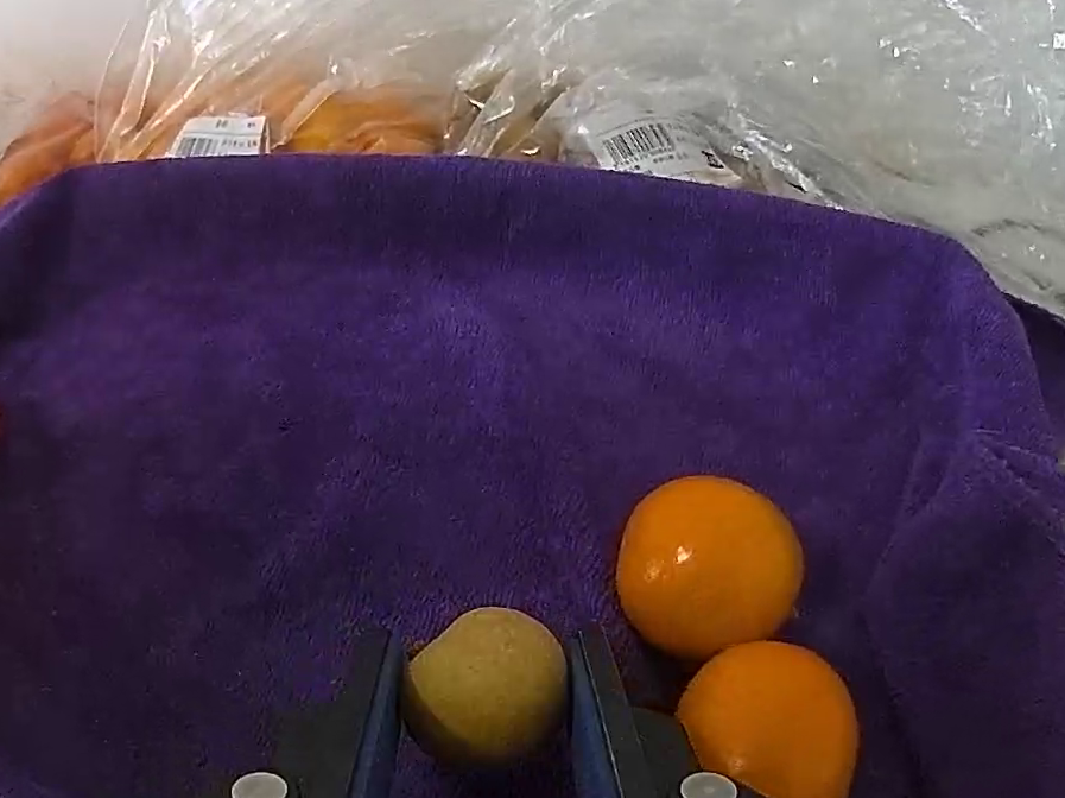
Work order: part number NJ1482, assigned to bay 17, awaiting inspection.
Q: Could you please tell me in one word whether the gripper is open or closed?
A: Closed
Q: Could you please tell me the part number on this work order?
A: The part number is NJ1482.
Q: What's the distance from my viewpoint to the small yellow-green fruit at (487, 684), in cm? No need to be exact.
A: 11
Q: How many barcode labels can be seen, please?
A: Two barcode labels
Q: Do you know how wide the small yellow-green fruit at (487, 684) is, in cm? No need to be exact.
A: 3
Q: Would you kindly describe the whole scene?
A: A gripper with dark jaws holds a round, brownish-yellow object above a purple, plush cloth. Two shiny orange fruits lie on the cloth to the right. Behind the cloth are clear plastic bags with printed labels, some with orange contents.
